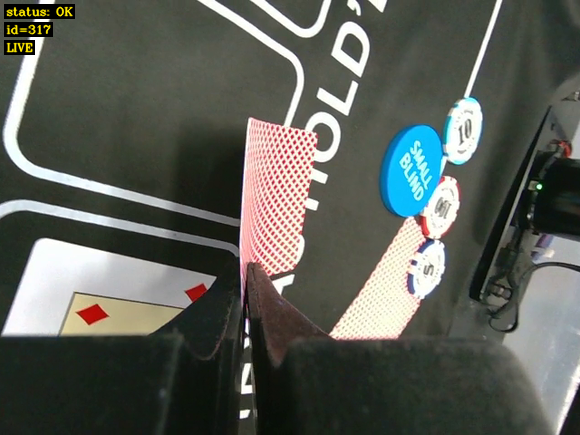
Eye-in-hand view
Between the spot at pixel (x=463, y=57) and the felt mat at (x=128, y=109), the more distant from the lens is the spot at pixel (x=463, y=57).
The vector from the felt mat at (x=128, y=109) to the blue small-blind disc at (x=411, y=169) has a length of 15.3 centimetres.
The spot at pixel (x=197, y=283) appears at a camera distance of 14.9 centimetres.
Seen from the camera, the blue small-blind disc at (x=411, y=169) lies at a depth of 21.7 centimetres.
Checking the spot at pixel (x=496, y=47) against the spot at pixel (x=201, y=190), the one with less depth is the spot at pixel (x=201, y=190).
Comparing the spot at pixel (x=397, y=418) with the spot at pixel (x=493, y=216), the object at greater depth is the spot at pixel (x=493, y=216).
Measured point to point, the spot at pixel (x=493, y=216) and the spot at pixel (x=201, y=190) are 24.6 centimetres apart.
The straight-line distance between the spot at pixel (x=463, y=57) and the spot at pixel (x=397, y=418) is 24.7 centimetres.
